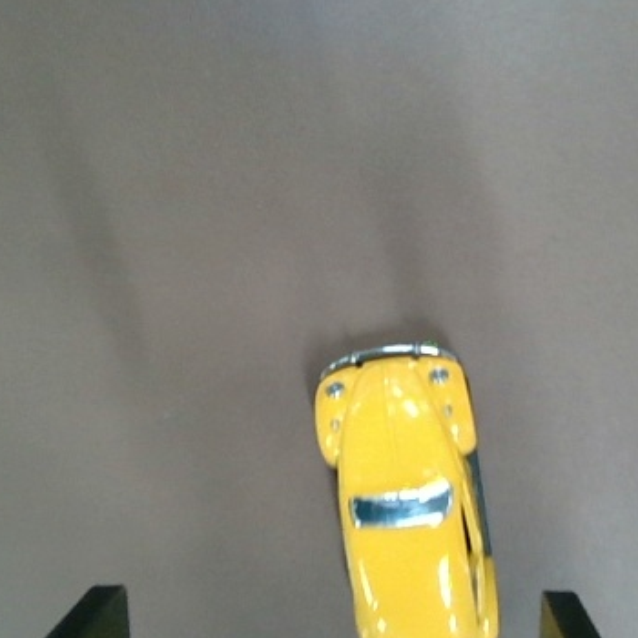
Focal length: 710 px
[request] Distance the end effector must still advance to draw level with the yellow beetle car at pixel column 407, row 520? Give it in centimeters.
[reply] 3.7
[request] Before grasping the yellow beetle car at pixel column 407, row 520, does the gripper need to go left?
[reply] No.
